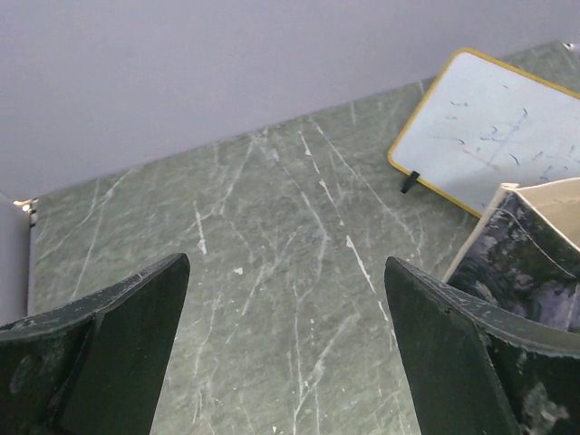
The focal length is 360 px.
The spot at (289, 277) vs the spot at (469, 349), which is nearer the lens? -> Going with the spot at (469, 349).
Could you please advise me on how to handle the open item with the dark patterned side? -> Hold it gently by its upper edge, taking care not to crush its sides.
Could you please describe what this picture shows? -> Two dark gripper fingers reach over a grey-green marbled surface, with an open dark-patterned container or bag and a yellow-edged white board on the right.
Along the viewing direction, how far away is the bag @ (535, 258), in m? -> About 0.269 meters from the camera.
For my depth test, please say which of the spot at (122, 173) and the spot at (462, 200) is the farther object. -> It would be the spot at (122, 173).
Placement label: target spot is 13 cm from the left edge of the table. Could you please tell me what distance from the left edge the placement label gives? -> 13 cm
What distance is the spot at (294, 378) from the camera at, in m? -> It's roughly 0.473 meters from the lens.
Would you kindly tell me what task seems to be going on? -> Possibly reaching toward tabletop items
